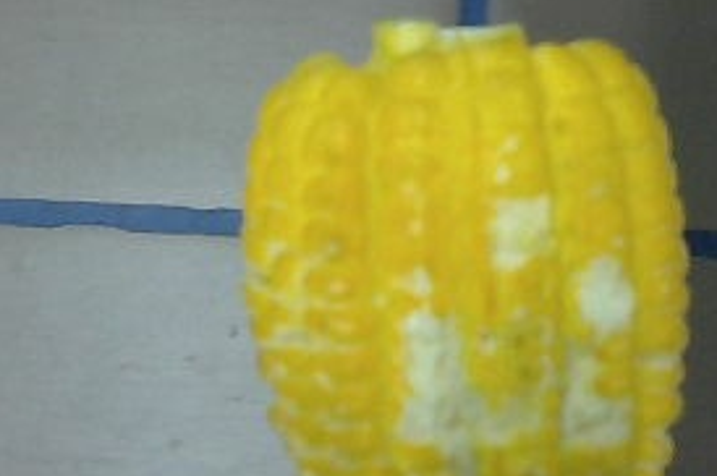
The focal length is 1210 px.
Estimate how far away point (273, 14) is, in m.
0.418
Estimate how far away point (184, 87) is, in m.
0.424
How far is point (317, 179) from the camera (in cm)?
12.7
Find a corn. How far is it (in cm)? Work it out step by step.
Location: (467, 249)
Endpoints: (276, 397), (679, 397)
Apparent size = 679 - 276 = 403 px
Physical size ≈ 4.3 cm
Distance from the camera = focal length · physical size / apparent size = 1210 · 4.3 / 403 = 12.9 cm
